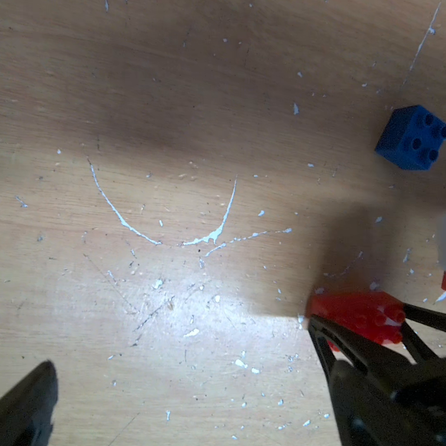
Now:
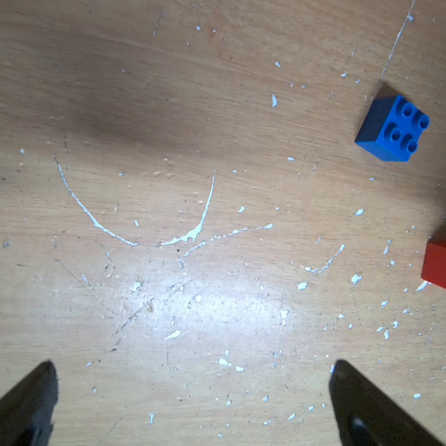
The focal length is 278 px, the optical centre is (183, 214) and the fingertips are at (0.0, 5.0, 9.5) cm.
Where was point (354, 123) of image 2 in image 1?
[374, 132]
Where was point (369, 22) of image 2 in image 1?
[390, 35]
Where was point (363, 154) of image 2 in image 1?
[382, 162]
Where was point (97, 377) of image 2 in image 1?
[117, 370]
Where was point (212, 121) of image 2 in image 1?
[236, 128]
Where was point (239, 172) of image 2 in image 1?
[260, 177]
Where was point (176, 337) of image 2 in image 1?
[195, 336]
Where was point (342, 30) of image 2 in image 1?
[363, 42]
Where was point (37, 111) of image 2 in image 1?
[74, 116]
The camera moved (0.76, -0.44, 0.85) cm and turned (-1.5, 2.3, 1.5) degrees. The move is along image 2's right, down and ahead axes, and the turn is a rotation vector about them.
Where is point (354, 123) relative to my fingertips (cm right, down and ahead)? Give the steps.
Same point in image 1: (374, 132)
Lens distortion: small
Without the rotation = (374, 132) rotated by (1.5, -2.3, -1.5) degrees = (357, 122)
Disparity in x = 357 - 354 = 3 px, too small to triangulate
Depth by eye ~ 20.4 cm
Right of the camera ~ 12.5 cm
Down from the camera ~ -6.3 cm
From the fingertips = (right, down, depth) - fingertips = (12.5, -6.3, 20.4) - (0.0, 5.0, 9.5) = (12.5, -11.3, 10.9) cm
Between the fingers? no
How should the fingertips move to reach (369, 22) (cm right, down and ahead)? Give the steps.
Same point in image 1: (390, 35)
Lens distortion: small
Without the rotation = (390, 35) rotated by (1.5, -2.3, -1.5) degrees = (372, 25)
Disparity in x = 372 - 369 = 3 px, too small to triangulate
Depth by eye ~ 19.0 cm
Right of the camera ~ 12.8 cm
Down from the camera ~ -12.3 cm
From the fingertips = (right, down, depth) - fingertips = (12.8, -12.3, 19.0) - (0.0, 5.0, 9.5) = (12.8, -17.3, 9.5) cm
Between the fingers? no
